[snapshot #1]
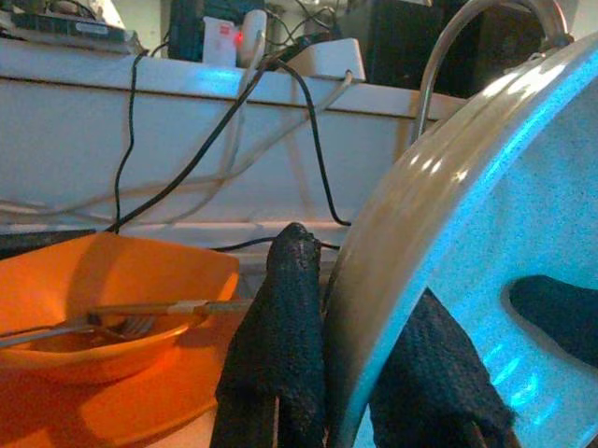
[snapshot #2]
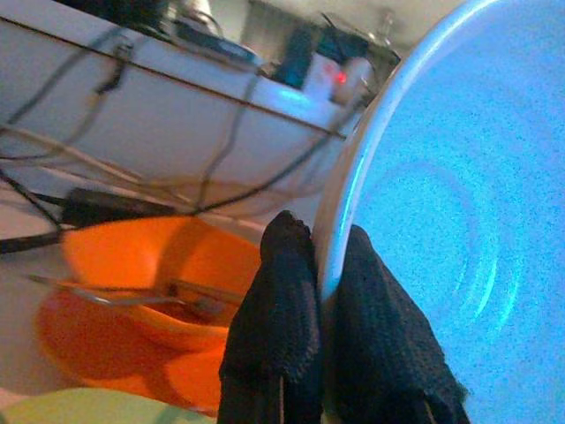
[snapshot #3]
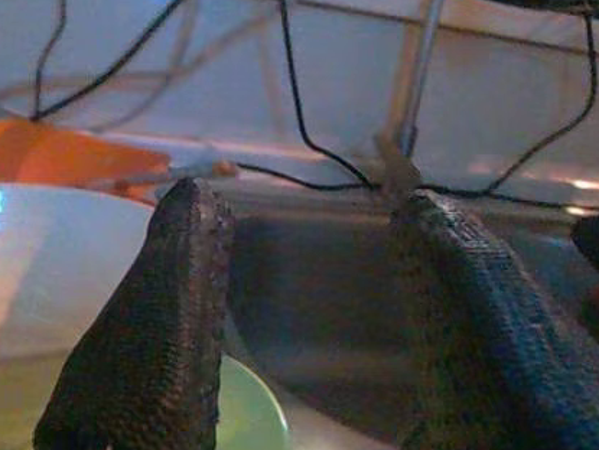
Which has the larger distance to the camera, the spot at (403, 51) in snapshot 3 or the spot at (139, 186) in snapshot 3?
The spot at (403, 51) in snapshot 3
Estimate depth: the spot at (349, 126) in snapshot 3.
679 mm
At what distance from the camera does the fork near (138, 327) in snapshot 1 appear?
314 mm
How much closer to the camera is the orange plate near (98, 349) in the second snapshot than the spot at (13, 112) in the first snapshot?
164 mm
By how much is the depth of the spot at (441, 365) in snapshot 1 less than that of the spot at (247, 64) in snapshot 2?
379 mm
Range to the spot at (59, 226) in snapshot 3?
284 mm
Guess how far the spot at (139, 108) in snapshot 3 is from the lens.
605 mm
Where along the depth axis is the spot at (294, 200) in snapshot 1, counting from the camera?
557 mm
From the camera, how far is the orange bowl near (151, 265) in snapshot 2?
354 mm
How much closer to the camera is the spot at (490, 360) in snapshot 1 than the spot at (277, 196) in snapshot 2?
390 mm
